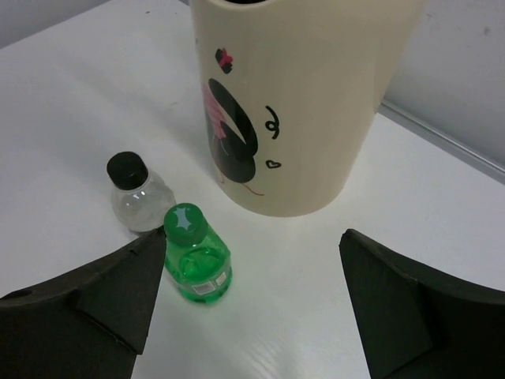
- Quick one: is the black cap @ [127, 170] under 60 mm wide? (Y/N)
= Y
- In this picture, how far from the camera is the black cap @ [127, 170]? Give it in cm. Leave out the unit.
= 25.3
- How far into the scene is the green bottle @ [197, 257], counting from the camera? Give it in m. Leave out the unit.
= 0.246
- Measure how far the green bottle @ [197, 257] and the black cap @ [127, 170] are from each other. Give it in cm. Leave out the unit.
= 9.1
